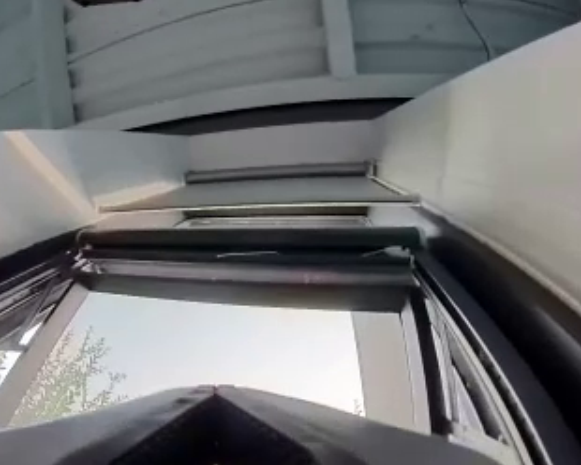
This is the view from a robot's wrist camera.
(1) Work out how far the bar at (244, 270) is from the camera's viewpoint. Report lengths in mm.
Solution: About 472 mm.
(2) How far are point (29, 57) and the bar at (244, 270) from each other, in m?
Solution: Just about 2.418 m.
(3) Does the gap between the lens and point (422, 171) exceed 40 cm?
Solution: Yep
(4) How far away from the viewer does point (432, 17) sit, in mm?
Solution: I'd estimate 1214 mm.
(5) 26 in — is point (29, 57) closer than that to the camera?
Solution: Nope
